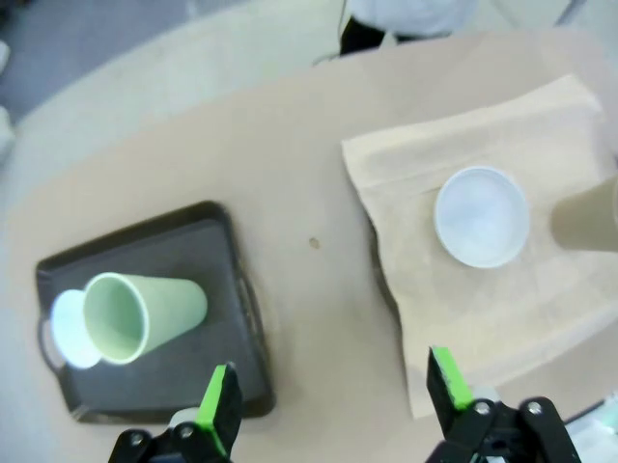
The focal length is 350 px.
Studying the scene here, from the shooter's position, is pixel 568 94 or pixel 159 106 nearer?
pixel 568 94

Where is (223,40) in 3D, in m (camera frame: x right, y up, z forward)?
(-0.331, 0.828, 1.271)

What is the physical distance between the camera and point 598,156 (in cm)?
41.0

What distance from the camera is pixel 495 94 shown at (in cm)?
44.6

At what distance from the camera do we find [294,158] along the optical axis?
442 millimetres

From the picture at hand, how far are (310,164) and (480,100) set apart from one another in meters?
0.275

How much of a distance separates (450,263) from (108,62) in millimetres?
1632

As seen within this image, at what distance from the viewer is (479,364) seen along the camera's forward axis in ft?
1.355

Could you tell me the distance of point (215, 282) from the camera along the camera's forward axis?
43.1 cm

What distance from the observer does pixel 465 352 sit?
41.4 centimetres

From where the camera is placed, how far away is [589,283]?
40.2 cm

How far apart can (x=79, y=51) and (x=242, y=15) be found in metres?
0.853

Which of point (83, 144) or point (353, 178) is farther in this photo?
point (83, 144)

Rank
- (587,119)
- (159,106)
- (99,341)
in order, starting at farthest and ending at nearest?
1. (159,106)
2. (587,119)
3. (99,341)

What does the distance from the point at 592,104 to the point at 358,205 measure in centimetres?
44.1

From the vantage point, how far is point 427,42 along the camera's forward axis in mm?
452

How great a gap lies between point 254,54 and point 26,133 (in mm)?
1194

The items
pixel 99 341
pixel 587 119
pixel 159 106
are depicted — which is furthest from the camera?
pixel 159 106

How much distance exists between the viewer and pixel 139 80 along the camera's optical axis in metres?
1.280

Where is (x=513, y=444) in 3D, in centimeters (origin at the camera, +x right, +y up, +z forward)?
(6.0, -5.8, 7.5)

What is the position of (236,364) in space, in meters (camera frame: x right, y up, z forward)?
(-0.086, -0.160, 0.424)

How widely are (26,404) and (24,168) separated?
1.356m
